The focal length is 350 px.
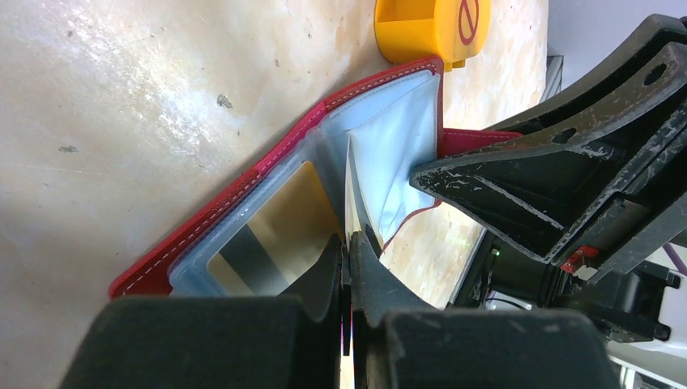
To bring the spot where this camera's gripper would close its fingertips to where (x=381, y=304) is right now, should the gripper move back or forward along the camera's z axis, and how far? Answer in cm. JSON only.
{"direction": "back", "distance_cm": 7.5}

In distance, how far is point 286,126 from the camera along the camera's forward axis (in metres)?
0.136

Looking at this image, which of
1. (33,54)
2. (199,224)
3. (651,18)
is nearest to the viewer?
(33,54)

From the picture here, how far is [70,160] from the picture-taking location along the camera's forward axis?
0.278 feet

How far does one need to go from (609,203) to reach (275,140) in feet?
0.447

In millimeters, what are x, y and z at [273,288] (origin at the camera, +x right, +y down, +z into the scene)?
(-32, 40, 148)

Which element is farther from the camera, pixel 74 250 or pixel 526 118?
pixel 526 118

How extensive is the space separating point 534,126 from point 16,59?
182 mm

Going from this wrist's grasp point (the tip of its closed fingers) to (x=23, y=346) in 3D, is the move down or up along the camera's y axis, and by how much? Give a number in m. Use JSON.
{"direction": "down", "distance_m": 0.018}

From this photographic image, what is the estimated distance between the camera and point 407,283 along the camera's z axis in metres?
0.263

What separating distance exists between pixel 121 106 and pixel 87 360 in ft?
0.261

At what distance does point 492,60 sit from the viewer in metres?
0.293

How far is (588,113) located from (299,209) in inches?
4.79

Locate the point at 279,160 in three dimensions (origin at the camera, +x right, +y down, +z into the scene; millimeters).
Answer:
(-27, -13, 135)

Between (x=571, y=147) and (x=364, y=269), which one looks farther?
(x=571, y=147)

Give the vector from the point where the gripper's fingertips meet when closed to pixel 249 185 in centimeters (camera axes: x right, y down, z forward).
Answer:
(-3.6, -2.2, -2.3)

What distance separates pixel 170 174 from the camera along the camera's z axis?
0.105 metres

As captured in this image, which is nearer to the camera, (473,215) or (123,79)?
(123,79)

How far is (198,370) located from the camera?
0.030 meters

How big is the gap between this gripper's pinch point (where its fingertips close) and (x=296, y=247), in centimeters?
2.4

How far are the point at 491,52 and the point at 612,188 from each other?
0.619ft

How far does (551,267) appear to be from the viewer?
1.172ft

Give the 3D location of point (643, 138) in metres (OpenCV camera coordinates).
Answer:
(0.105, -0.020, 0.123)

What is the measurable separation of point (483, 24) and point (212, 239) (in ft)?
0.556

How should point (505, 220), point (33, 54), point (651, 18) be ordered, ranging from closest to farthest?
1. point (33, 54)
2. point (651, 18)
3. point (505, 220)

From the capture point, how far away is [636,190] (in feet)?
0.443

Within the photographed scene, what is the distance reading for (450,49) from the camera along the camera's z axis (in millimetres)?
161
